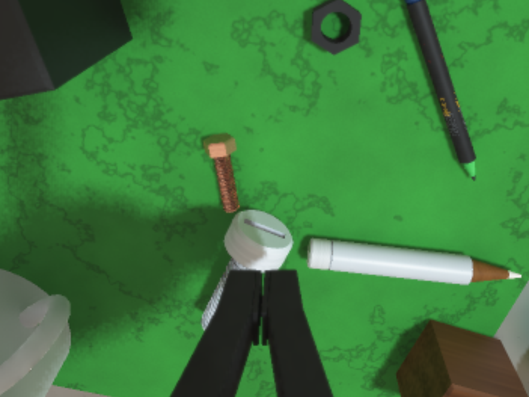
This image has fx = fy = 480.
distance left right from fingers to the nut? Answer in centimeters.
right by 3.2 centimeters
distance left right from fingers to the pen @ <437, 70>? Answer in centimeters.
right by 7.2 centimeters
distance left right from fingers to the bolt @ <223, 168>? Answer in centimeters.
left by 2.0 centimeters
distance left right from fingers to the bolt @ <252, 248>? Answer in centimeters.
left by 0.7 centimeters
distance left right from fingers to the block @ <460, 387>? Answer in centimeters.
right by 9.0 centimeters
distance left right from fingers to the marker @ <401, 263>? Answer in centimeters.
right by 6.4 centimeters
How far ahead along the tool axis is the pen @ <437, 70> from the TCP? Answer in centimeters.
about 5.6 centimeters
